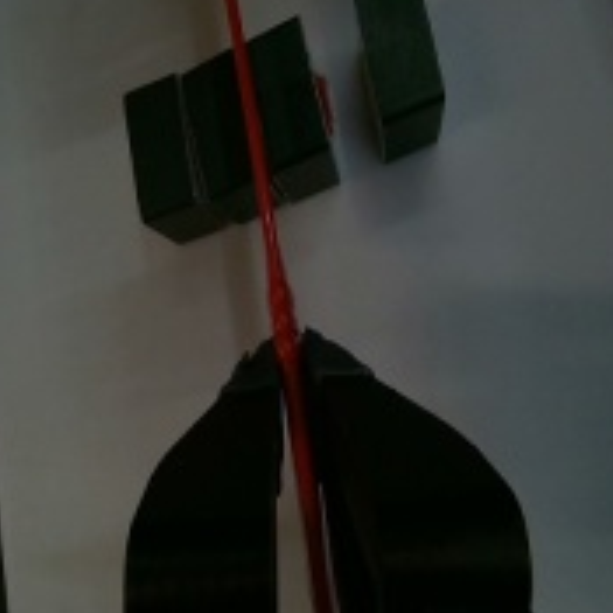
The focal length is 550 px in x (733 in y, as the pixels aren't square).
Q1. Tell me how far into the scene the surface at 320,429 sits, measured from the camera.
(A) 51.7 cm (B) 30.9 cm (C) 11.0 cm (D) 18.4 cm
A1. (C)

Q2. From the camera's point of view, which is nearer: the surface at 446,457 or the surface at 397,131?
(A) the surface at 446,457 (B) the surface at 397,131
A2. (A)

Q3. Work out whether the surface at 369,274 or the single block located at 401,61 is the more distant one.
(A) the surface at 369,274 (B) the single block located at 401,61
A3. (A)

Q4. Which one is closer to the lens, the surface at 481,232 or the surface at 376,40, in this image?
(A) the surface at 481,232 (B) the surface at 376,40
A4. (B)

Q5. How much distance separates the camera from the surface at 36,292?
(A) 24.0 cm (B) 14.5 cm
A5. (A)

